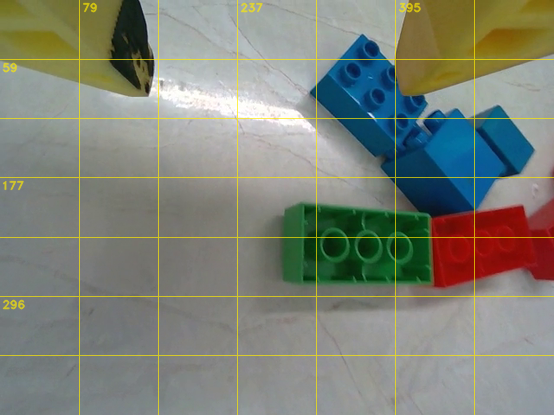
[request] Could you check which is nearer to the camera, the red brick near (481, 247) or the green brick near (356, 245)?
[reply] the green brick
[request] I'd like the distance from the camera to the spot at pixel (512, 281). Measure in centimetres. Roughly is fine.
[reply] 20 cm
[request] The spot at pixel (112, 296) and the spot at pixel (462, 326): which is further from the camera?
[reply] the spot at pixel (462, 326)
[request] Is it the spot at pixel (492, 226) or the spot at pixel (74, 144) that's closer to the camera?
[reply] the spot at pixel (74, 144)
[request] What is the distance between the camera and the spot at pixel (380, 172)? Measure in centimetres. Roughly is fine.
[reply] 18 cm
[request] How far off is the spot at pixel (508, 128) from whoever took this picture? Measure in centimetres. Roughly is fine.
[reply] 17 cm
